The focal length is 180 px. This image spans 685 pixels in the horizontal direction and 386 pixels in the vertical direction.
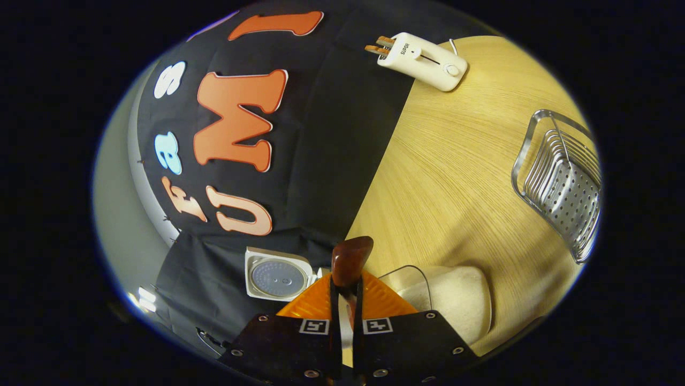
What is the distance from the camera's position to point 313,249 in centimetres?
87.4

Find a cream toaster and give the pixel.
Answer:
[423, 56]

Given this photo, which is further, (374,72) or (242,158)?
(242,158)

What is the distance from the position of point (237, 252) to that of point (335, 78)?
44.61 inches

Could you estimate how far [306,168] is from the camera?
54.9 centimetres

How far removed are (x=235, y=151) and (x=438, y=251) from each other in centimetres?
62.4

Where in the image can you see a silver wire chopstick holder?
[562,182]

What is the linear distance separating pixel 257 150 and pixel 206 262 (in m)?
1.014

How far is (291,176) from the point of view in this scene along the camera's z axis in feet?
1.841

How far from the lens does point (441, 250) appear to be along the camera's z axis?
0.830 ft

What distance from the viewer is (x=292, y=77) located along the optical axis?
0.343 meters

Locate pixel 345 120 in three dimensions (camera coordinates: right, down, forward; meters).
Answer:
(0.003, -0.256, 0.459)

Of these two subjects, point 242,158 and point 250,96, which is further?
point 242,158

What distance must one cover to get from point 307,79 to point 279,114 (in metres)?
0.141

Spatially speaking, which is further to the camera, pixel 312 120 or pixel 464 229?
pixel 312 120

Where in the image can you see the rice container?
(454, 294)

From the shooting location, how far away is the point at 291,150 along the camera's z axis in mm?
498

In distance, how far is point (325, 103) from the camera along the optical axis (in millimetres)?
414

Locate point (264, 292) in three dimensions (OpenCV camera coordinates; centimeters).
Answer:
(-27.4, 36.8, 45.8)

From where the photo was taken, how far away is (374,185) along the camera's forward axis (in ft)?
2.001
